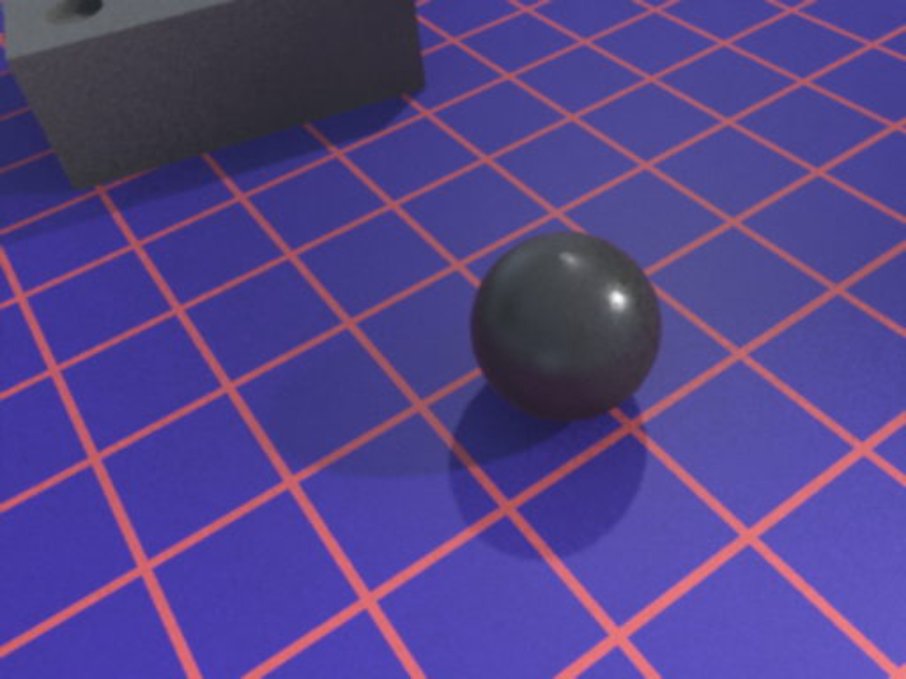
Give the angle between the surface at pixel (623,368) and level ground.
about 76 degrees
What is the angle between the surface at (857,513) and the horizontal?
about 0 degrees
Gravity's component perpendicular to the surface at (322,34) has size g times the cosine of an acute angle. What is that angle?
about 90 degrees
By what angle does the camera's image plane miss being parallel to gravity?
about 47 degrees
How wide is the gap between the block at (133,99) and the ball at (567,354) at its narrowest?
about 0.164 m
